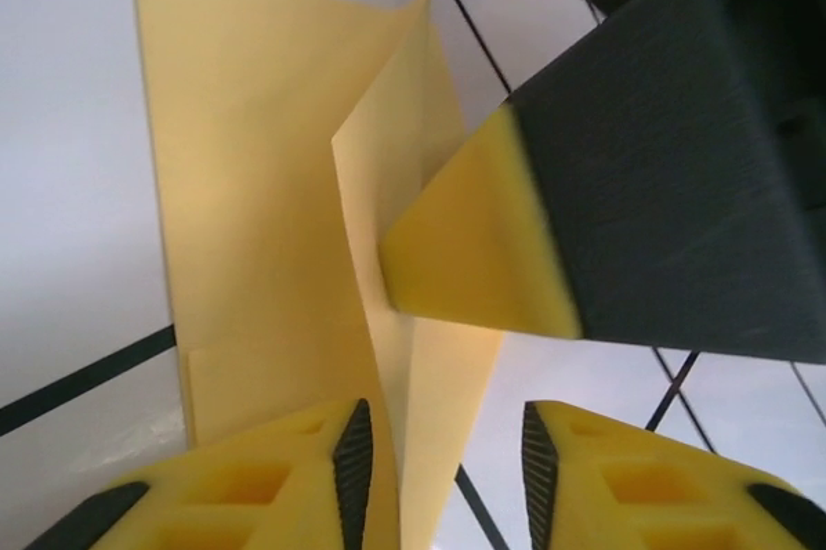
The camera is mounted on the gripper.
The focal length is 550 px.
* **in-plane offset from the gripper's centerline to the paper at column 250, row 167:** 4.5 cm left; 2.9 cm up
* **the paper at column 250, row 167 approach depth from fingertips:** 4.9 cm
